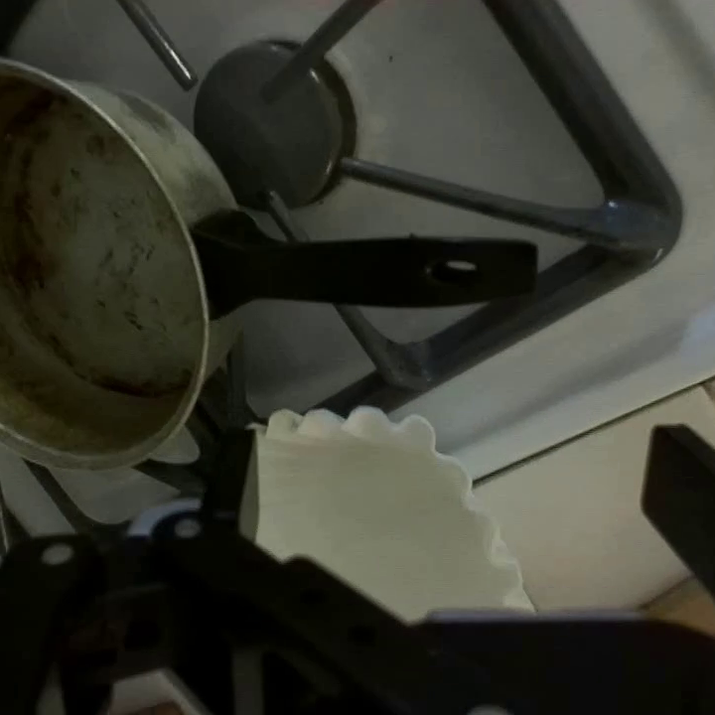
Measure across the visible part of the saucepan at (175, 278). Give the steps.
Real size ≈ 13.0 cm
Edge pixels: (105, 468), (217, 168)
Size in pixels = √((217 − 105)² + (468 − 168)²) = 320 px
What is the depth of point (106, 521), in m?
0.444
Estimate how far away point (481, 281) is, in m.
0.214
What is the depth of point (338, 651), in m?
0.082
